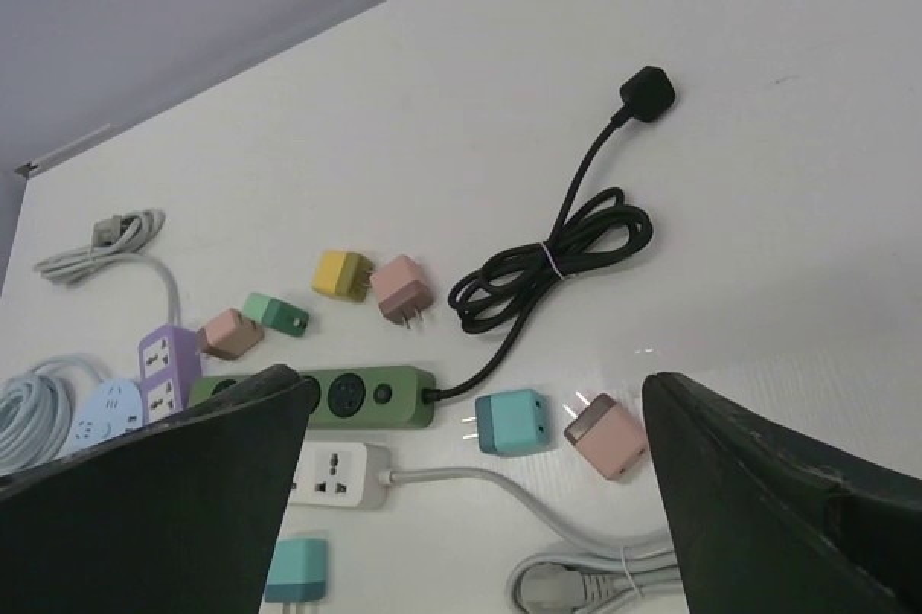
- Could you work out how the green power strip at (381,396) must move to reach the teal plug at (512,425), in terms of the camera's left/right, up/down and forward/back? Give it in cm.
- Right by 10.0 centimetres, down by 1.2 centimetres, back by 4.9 centimetres.
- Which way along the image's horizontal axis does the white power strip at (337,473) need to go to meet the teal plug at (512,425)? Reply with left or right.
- Right.
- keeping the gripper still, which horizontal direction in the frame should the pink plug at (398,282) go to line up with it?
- Right.
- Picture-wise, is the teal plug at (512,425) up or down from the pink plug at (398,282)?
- Down.
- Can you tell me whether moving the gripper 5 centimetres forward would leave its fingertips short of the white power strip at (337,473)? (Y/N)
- Y.
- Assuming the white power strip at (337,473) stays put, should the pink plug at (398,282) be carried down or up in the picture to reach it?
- Down.
